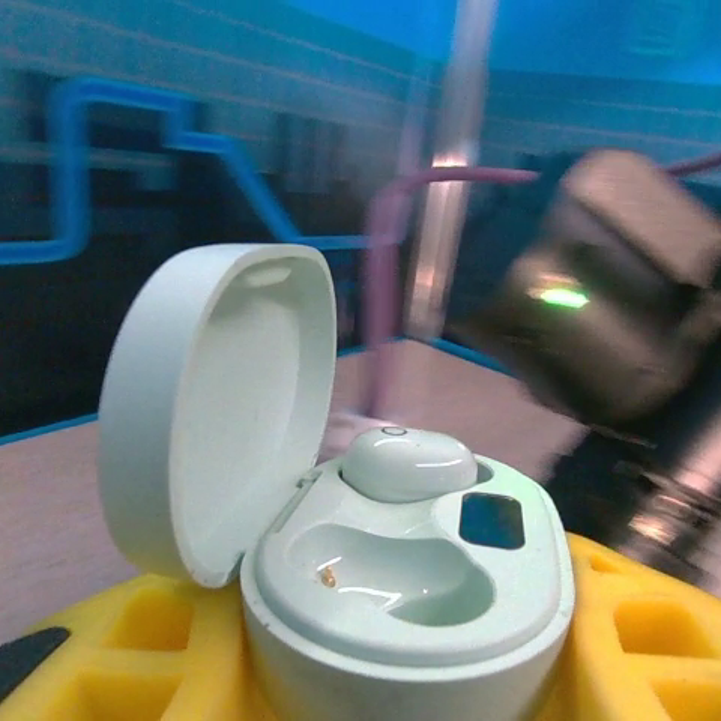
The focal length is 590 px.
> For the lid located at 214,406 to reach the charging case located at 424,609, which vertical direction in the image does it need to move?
Down.
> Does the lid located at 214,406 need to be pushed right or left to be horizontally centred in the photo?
Right.
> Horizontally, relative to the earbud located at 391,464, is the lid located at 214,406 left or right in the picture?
Left.
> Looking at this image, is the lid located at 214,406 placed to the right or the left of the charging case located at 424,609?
Left.
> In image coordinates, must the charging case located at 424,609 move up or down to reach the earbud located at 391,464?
Up.
